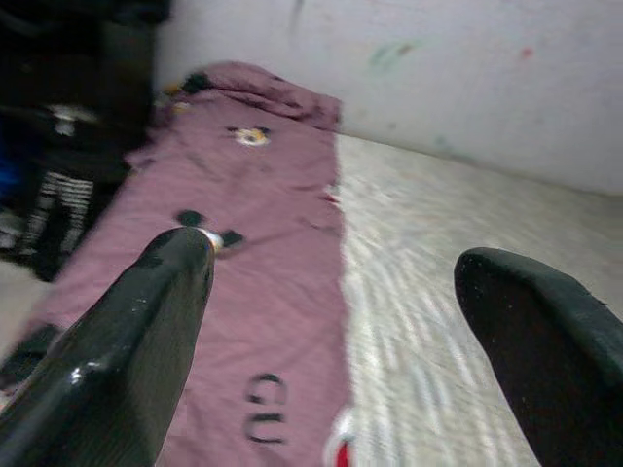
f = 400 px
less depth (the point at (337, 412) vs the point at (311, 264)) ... The point at (337, 412)
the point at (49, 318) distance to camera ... 18.8 inches
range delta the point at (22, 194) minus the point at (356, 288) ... 11.3 inches
